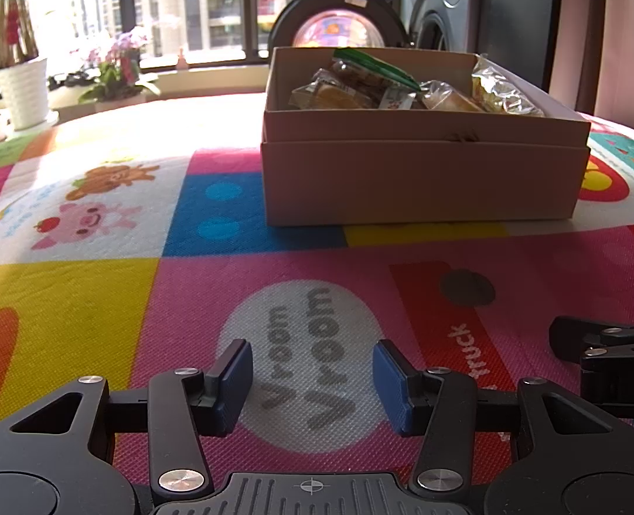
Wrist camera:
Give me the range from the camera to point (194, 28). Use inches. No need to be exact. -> It's 84 inches away.
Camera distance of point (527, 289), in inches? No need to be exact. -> 8 inches.
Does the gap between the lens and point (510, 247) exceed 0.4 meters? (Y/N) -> N.
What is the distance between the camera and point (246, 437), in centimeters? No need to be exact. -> It's 14 centimeters away.
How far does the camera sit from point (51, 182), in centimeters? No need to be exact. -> Its depth is about 31 centimeters.
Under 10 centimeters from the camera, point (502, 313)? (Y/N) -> N.
